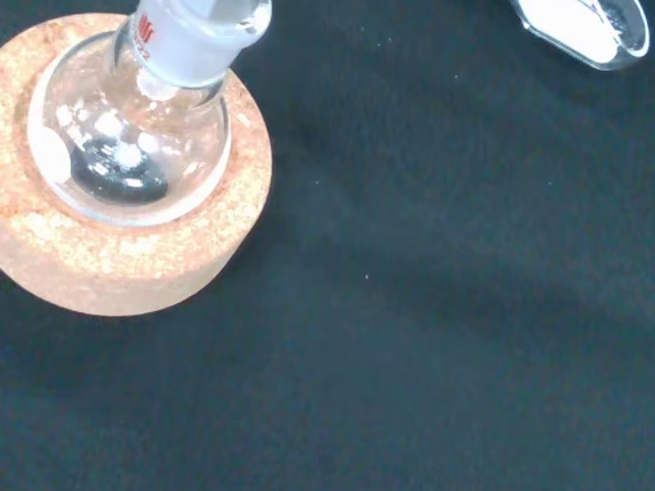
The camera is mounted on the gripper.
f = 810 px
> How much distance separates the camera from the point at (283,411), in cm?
23.2 centimetres
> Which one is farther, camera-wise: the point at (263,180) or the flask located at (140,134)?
the point at (263,180)
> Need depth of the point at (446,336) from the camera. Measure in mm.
261 millimetres
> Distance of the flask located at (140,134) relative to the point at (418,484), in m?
0.128 metres
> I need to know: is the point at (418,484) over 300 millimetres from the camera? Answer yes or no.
no
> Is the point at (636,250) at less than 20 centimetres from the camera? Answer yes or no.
no
